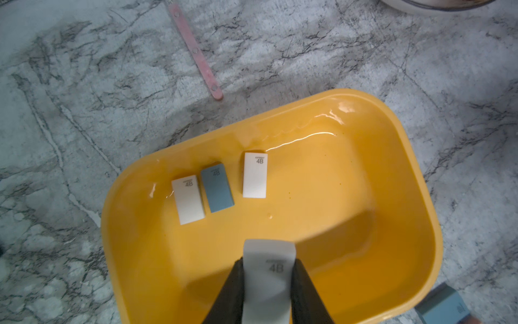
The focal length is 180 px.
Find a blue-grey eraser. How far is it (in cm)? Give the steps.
Position in the image: (214, 179)
Edges: (205, 191), (229, 184)
Size in the image = √((229 − 205)² + (191 − 184)²) = 25 px
Real size ≈ 2.5 cm
Distance from the camera = focal length × real size ÷ size in the image = 180 × 2.5 ÷ 25 = 18.0 cm
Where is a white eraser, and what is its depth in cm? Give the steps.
Position in the image: (256, 160)
Edges: (243, 174), (266, 175)
Size in the image = √((266 − 243)² + (175 − 174)²) = 23 px
Real size ≈ 2.4 cm
Distance from the camera = focal length × real size ÷ size in the image = 180 × 2.4 ÷ 23 = 18.8 cm
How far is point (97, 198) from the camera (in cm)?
19.7
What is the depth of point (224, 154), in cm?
18.8
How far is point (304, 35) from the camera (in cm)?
20.5
